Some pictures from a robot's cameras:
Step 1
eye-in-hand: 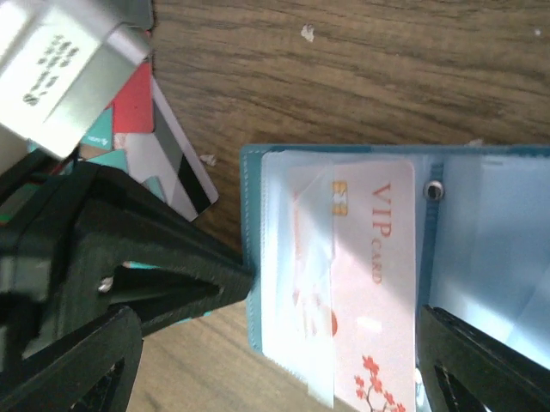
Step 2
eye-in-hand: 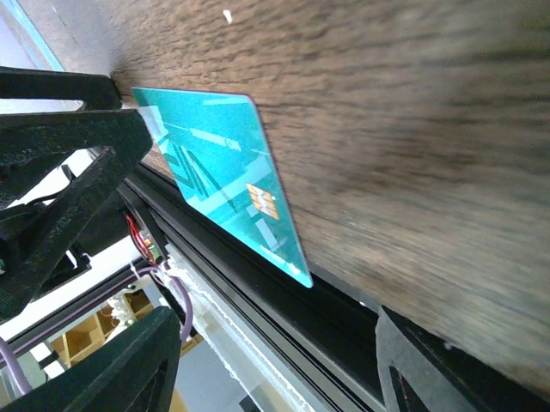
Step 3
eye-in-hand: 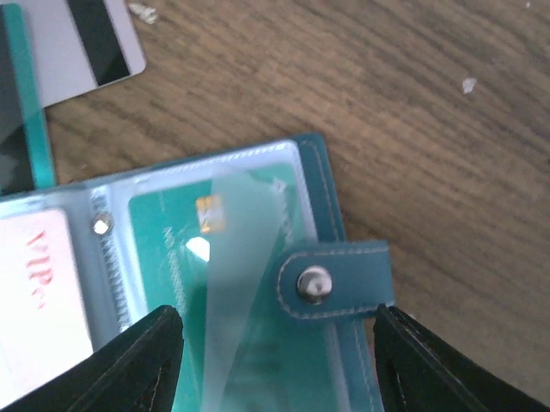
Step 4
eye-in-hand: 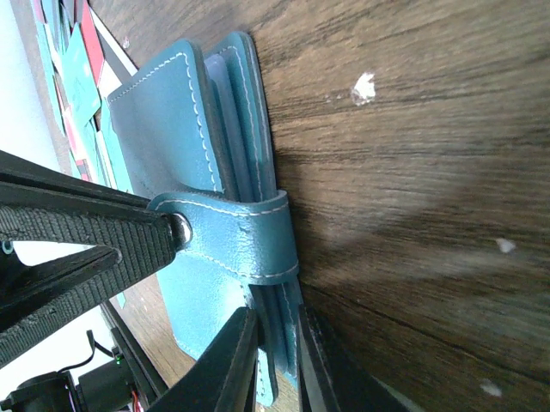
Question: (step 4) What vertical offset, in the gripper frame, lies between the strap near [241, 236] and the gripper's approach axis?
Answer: 1.2 in up

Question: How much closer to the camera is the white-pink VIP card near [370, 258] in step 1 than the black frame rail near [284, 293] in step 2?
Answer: 1.0 in

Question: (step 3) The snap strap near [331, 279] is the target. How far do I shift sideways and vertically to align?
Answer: 0.5 in to the right, then 0.6 in up

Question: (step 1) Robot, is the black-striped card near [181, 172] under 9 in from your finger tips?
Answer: yes

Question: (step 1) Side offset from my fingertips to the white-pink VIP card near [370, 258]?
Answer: 1.2 in to the right

